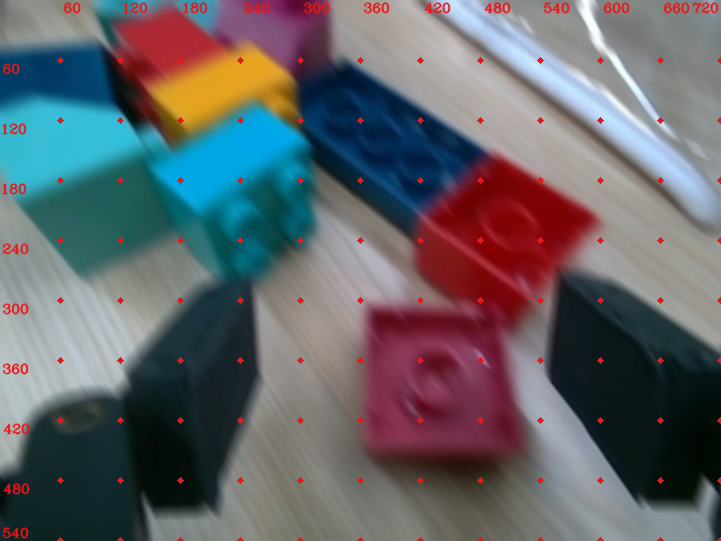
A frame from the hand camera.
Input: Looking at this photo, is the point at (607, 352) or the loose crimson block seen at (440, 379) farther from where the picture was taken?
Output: loose crimson block seen at (440, 379)
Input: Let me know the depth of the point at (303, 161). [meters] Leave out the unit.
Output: 0.120
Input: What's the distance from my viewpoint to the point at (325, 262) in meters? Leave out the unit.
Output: 0.134
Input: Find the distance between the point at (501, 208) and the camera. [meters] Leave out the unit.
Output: 0.118
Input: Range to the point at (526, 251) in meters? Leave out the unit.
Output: 0.112
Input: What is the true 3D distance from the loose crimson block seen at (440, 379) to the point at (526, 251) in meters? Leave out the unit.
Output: 0.035
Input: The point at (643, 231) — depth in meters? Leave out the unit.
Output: 0.143
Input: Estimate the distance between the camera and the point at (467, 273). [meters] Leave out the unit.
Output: 0.116
